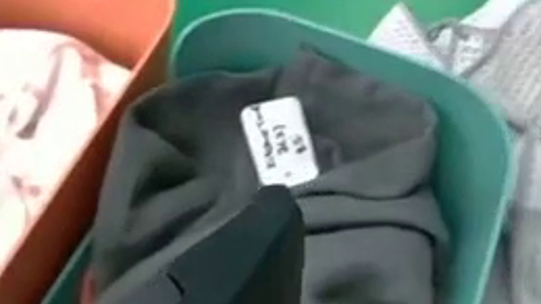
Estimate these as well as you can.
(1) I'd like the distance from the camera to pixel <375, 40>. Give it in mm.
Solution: 492 mm or so.
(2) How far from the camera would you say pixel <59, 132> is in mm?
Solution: It's roughly 353 mm from the lens.
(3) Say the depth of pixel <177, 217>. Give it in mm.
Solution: The camera is 357 mm from pixel <177, 217>.
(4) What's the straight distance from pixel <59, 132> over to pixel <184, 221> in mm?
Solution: Around 76 mm.
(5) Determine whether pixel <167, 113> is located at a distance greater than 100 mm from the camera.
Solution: Yes
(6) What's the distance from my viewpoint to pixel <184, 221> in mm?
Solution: It's about 359 mm away.
